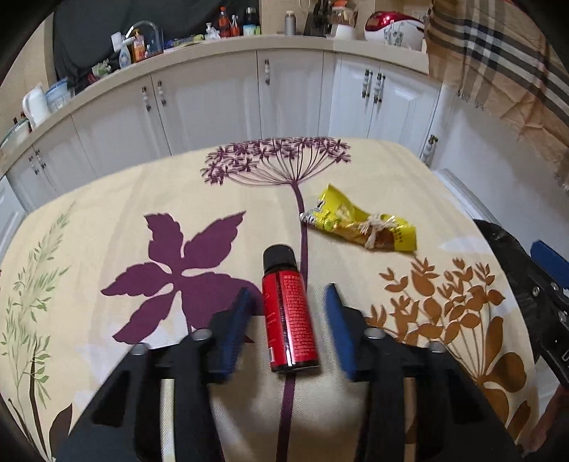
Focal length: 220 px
- If you ran a tape measure from the lens to each object, which of the small red bottle at <291, 342> or the yellow snack wrapper would give the smaller reading? Format: JSON
- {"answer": "the small red bottle"}
- First claim: the yellow snack wrapper is nearer the camera than the small red bottle at <291, 342>. Second claim: the small red bottle at <291, 342> is nearer the camera than the yellow snack wrapper. Which is false, the first claim or the second claim? Format: JSON
- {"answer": "the first claim"}
- If objects in the photo were listed from top to bottom, which of the small red bottle at <291, 342> or the yellow snack wrapper would come earlier? Format: JSON
- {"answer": "the yellow snack wrapper"}
